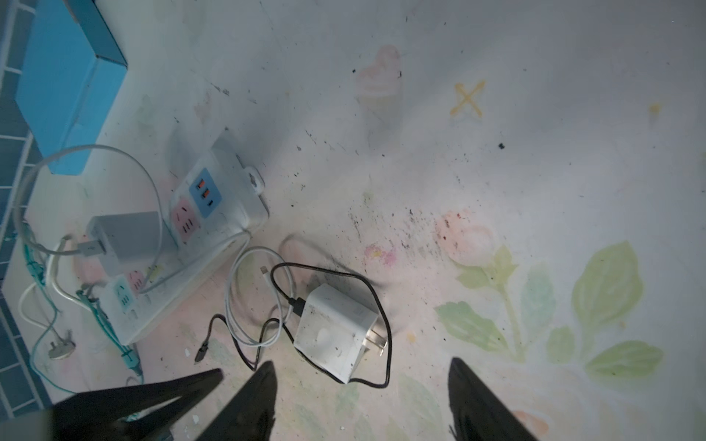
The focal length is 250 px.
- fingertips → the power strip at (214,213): 20.5 cm
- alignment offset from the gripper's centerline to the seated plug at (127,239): left 21.6 cm, down 2.4 cm
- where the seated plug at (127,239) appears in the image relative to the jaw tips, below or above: above
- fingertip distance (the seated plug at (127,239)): 25.8 cm
